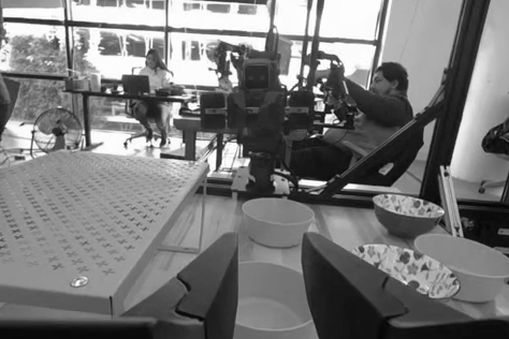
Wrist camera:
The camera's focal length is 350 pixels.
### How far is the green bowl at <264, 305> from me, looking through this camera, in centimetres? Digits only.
40.0

